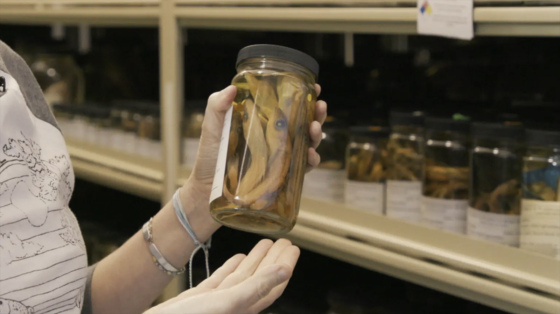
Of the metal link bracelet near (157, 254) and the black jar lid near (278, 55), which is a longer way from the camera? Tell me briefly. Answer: The metal link bracelet is the farther one.
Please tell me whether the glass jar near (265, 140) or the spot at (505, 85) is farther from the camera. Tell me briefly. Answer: The spot at (505, 85) is the farther one.
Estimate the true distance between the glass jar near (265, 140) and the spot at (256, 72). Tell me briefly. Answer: Somewhere around 66 millimeters.
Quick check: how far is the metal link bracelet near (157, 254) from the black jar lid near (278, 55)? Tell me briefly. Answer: Around 276 millimeters.
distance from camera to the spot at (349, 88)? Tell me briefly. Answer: It's 1277 millimeters away.
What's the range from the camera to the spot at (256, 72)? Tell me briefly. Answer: Close to 785 millimeters.
